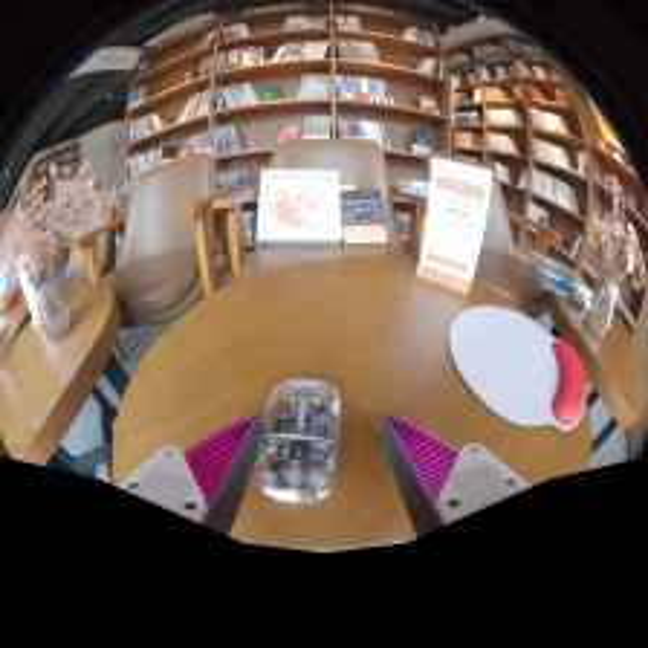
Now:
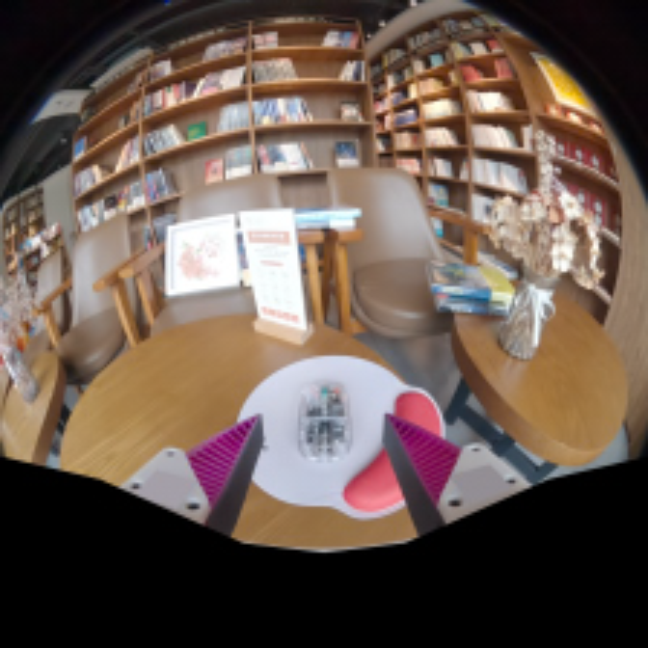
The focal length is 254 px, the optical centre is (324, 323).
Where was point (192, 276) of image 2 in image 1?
[287, 224]
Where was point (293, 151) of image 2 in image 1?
[373, 130]
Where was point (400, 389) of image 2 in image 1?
[552, 340]
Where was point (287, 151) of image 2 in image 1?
[368, 129]
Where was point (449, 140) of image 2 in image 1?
[511, 147]
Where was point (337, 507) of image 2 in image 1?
[549, 423]
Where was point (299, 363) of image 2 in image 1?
[474, 308]
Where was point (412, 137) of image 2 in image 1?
[473, 138]
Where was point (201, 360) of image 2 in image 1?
[368, 293]
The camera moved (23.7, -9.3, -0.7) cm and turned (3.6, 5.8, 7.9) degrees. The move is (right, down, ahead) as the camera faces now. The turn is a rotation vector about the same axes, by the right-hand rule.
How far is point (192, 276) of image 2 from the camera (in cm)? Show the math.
Match in image 1: (287, 224)
Lens distortion: too large to triangulate
Depth ≈ 85.2 cm
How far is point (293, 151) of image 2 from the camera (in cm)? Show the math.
Match in image 1: (373, 130)
Lens distortion: too large to triangulate
Depth ≈ 149.4 cm
